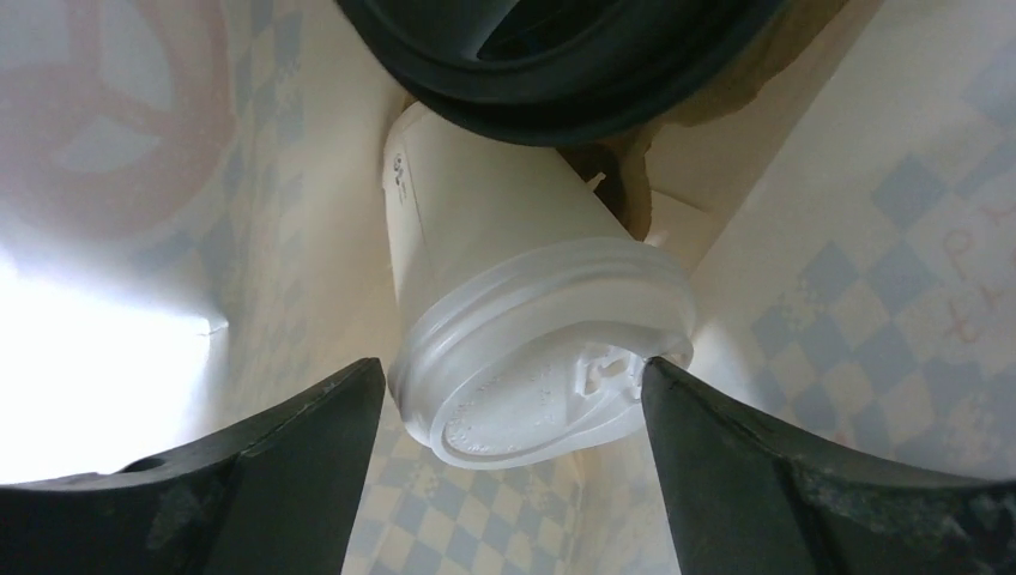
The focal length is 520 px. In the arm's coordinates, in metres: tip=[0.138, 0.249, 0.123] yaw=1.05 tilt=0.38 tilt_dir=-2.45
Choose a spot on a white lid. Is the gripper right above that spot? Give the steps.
White lid: at (516, 374)
Where the gripper would land: (510, 357)
Offset right in the image: about 0.007 m
Offset up in the image: about 0.010 m, ignoring height (the point only appears below the landing spot because of the viewpoint)
Image right, in the arm's axes = (cos(yaw), sin(yaw)) = (cos(1.05), sin(1.05)) = (0.498, 0.867)
Image up, in the arm's axes = (-sin(yaw), cos(yaw)) = (-0.867, 0.498)
Move = offset right * image right + offset up * image up = 0.007 * (0.498, 0.867) + 0.010 * (-0.867, 0.498) = (-0.005, 0.011) m
New position = tip + move = (0.138, 0.249) + (-0.005, 0.011) = (0.133, 0.260) m
Distance to move = sqrt((-0.005)^2 + 0.011^2) = 0.012 m
Lined up (within 0.02 m)? 0.012 < 0.02, so yes
